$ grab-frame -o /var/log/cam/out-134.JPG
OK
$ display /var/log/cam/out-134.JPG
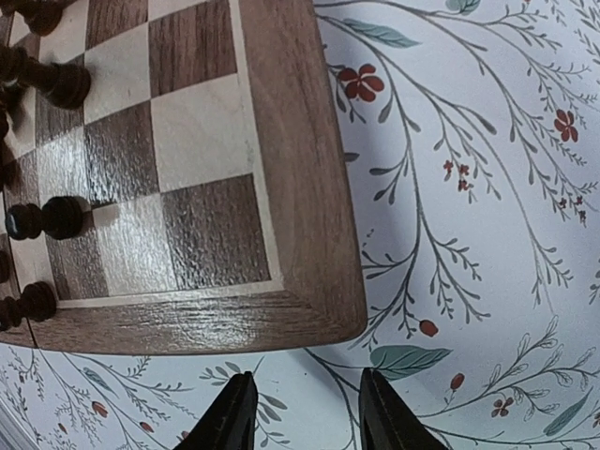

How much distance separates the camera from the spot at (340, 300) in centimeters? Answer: Depth: 8.8 cm.
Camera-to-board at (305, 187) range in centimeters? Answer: 8.6 cm, roughly.
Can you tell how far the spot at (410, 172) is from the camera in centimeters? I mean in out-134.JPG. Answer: Depth: 10.7 cm.
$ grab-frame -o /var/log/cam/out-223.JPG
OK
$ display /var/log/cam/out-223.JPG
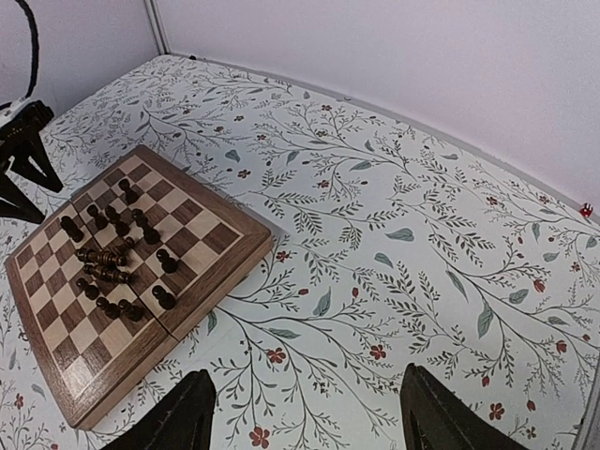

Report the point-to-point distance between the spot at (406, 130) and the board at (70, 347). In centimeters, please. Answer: It comes to 51.9 cm.
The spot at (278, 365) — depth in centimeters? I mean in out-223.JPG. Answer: Roughly 26.2 cm.
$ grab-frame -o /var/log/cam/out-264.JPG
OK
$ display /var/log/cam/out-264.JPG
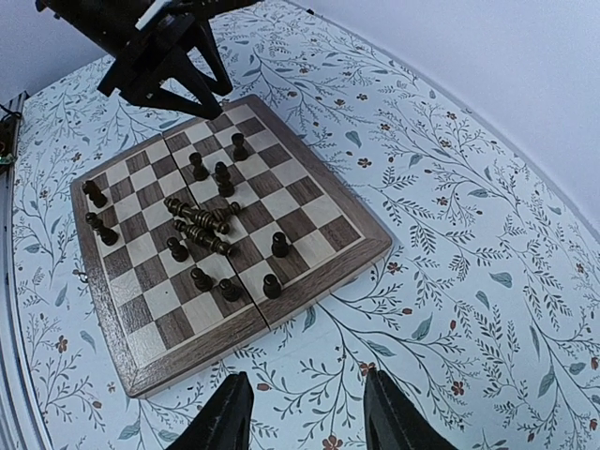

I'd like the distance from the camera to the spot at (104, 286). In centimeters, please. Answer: Looks like 27.2 cm.
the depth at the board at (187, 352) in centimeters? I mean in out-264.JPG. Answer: It's about 24.2 cm away.
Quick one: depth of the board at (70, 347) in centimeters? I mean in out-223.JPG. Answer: The board at (70, 347) sits about 24.7 cm away.
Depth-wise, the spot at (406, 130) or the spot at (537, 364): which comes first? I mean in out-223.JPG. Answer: The spot at (537, 364) is closer.
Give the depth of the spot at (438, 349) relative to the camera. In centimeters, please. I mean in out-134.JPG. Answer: Its depth is about 11.1 cm.
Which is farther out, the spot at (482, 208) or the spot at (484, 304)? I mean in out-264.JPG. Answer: The spot at (482, 208) is farther.
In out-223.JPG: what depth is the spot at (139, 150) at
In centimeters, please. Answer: The camera is 43.8 cm from the spot at (139, 150).
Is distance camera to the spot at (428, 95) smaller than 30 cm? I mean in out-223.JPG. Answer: nope
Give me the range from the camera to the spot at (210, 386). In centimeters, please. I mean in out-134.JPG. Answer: About 12.2 cm.
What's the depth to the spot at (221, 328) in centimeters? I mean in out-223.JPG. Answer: The depth is 28.6 cm.
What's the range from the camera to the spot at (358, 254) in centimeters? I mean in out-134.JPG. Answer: About 8.8 cm from the camera.
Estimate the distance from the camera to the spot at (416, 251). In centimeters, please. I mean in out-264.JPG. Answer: The spot at (416, 251) sits about 32.3 cm away.
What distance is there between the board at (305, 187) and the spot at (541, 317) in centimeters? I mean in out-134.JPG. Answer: About 11.4 cm apart.
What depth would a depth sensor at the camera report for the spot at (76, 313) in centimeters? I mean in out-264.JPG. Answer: Close to 27.8 cm.
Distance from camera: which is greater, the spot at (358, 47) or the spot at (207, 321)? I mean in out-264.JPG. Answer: I'd go with the spot at (358, 47).
